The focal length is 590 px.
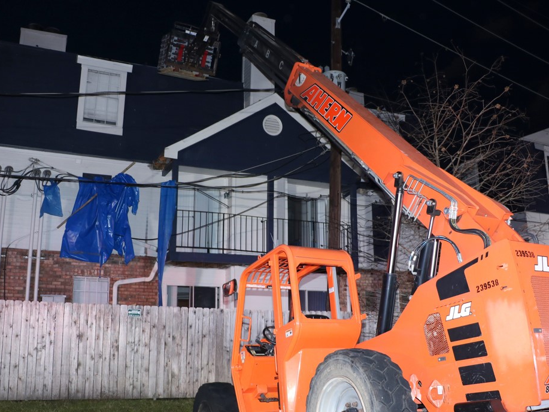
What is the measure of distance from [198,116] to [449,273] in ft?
50.3

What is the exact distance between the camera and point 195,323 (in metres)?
12.6

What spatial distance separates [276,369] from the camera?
20.6 feet

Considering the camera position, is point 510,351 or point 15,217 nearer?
point 510,351

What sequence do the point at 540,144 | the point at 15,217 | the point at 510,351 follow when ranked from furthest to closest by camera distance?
the point at 540,144 → the point at 15,217 → the point at 510,351

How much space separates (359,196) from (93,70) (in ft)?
30.4

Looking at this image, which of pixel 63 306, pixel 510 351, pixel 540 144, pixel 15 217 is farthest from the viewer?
pixel 540 144

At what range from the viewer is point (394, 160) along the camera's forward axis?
6181 millimetres

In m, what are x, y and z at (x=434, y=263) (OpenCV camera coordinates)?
(1.43, 0.52, 5.27)

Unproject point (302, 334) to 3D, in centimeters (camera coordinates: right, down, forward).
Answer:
(26, 120, 551)

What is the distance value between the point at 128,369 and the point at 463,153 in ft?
27.2

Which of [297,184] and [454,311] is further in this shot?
[297,184]

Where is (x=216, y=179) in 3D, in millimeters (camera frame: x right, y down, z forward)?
(-1769, -793, 17869)

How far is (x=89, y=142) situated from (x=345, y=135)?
1171cm

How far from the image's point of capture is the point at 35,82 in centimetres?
1720

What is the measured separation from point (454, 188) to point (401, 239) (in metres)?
11.5

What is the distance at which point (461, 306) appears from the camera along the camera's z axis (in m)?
4.33

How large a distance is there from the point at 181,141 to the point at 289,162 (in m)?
3.47

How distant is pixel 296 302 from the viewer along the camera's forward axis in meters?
5.60

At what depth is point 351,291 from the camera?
619cm

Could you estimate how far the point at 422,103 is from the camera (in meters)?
13.0

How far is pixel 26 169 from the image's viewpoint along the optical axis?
629 inches
